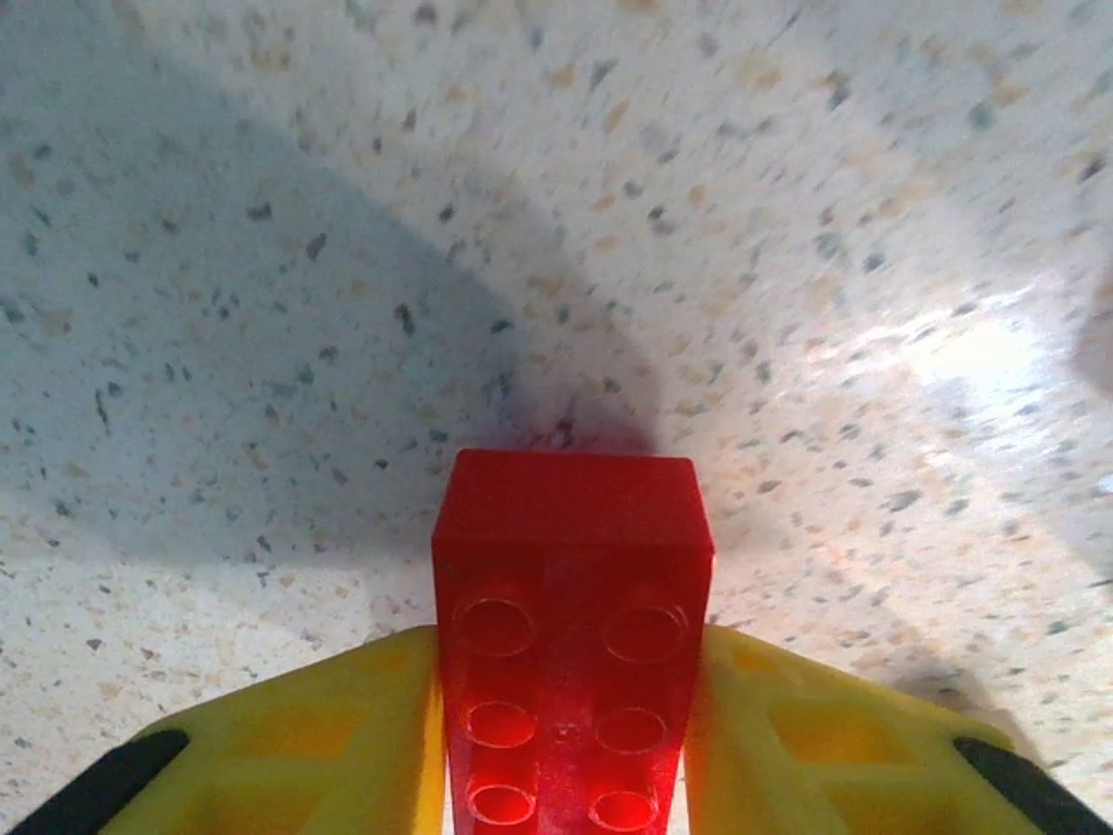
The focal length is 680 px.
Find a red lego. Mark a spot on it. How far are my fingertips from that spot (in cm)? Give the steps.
Where the fingertips would meet: at (565, 665), depth: about 9.3 cm
Red lego: at (574, 557), depth: about 7.4 cm
Ahead = object depth - fingertip depth = 7.4 - 9.3 = -1.9 cm
Right of the fingertips: about 0.1 cm
Down from the fingertips: about -1.9 cm
Distance = sqrt(ahead^2 + right^2 + down^2) = sqrt((-1.9)^2 + 0.1^2 + (-1.9)^2) = 2.7 cm
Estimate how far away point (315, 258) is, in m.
0.087
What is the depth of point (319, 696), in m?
0.070
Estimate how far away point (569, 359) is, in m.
0.092
